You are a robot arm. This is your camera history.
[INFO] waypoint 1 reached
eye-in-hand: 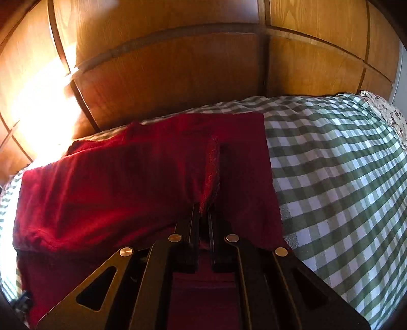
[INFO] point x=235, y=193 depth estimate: 4.7 inches
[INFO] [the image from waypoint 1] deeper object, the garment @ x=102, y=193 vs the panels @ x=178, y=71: the panels
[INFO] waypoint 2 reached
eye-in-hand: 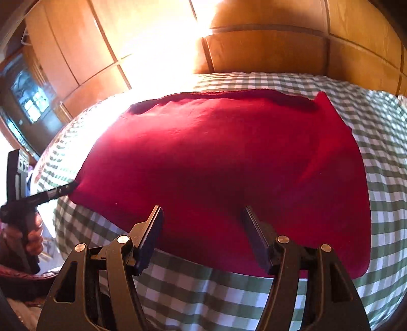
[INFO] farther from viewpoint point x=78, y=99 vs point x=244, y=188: point x=78, y=99
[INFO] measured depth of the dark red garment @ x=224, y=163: 5.6 inches
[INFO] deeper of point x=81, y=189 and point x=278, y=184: point x=81, y=189
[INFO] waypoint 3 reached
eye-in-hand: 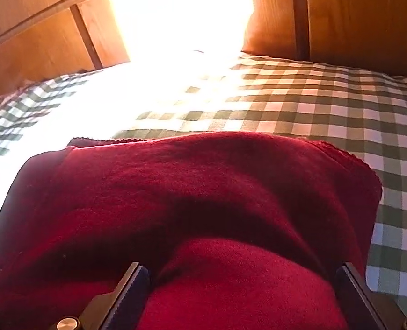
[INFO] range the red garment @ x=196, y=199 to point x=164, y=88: 10.5 inches
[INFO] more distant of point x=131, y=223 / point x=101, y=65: point x=101, y=65
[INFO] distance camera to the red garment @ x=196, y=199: 4.4 inches
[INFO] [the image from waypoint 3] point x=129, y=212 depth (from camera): 4.6 inches
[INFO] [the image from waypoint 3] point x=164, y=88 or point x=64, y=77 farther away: point x=64, y=77
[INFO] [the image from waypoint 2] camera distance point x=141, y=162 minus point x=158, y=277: 1.9 inches
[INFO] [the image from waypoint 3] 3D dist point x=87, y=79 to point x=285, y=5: 12.8 inches
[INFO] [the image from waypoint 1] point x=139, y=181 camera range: 5.1 inches
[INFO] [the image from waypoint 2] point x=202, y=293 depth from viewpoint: 4.1 inches
